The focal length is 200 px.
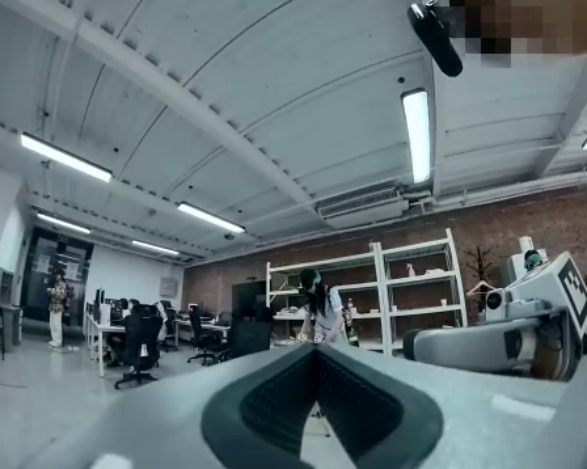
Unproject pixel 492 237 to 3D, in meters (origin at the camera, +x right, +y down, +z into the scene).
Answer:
(3.037, 0.006, 2.203)

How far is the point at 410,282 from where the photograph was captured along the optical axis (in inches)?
90.40

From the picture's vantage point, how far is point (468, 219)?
2473 mm

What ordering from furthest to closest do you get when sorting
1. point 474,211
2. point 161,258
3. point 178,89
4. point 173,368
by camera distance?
1. point 161,258
2. point 173,368
3. point 474,211
4. point 178,89

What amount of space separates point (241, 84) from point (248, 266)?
12.993 ft

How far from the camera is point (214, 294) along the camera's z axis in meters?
5.247

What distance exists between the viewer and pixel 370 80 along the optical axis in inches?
54.52

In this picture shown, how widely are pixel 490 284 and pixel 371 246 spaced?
6.453 ft

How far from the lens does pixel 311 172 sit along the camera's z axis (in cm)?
261.8

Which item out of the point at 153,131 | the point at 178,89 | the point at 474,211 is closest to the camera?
the point at 178,89

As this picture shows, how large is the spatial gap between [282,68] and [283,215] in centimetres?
264.7

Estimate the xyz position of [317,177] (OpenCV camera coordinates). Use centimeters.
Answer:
(33.3, -80.6, 272.5)

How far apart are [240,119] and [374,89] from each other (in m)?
1.291

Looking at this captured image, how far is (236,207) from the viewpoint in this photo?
352.6cm

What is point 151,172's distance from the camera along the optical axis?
2.482m

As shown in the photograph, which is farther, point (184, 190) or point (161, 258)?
point (161, 258)

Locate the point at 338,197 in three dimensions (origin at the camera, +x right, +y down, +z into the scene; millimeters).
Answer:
(706, -595, 3045)

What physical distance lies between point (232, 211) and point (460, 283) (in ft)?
12.279

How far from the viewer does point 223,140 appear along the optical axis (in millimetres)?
1842

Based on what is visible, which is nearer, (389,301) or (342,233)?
(389,301)

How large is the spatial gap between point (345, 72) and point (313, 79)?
0.265 meters

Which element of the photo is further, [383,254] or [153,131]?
[383,254]

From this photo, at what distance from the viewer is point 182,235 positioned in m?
4.751
